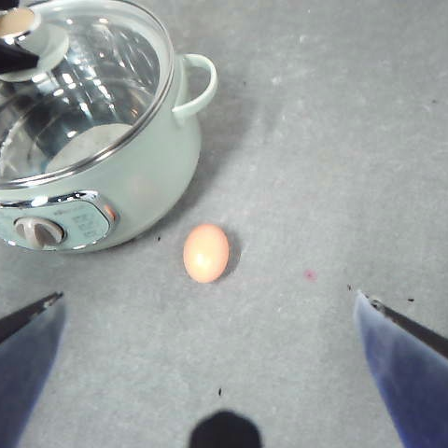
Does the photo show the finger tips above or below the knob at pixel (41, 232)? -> below
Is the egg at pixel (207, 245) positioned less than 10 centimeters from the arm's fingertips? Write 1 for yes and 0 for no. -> 0
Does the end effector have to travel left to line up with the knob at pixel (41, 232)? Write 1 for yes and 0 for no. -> 1
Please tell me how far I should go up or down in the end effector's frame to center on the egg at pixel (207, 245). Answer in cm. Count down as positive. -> 8.8
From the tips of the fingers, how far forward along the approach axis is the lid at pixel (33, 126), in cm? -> 36.5
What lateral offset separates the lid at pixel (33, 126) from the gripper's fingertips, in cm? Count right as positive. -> -20.8
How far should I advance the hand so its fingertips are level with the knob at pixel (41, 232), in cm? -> 21.6
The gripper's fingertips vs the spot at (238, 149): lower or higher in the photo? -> lower
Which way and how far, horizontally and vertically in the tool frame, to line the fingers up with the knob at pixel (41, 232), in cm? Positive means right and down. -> (-15.1, 6.5)
